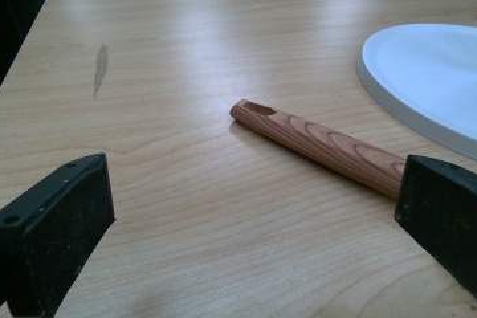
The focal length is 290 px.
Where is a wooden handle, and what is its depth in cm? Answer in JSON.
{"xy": [369, 164], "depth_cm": 14.3}
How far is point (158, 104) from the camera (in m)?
0.20
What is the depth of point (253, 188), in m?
0.15
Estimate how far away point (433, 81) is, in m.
0.22
